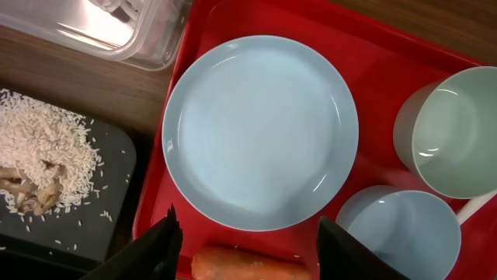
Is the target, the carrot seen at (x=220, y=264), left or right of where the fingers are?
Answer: Left
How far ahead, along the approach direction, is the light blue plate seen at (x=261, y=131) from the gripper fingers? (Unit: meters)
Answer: About 0.16 m
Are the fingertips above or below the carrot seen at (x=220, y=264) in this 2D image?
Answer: Above
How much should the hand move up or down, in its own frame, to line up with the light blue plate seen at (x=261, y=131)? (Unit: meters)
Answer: 0.03 m down
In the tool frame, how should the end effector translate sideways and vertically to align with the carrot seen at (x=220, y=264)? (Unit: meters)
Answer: 0.03 m left; 0.15 m down
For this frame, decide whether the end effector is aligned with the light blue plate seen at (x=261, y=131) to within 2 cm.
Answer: No
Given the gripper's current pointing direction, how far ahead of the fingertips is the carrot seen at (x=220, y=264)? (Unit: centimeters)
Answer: About 10 cm
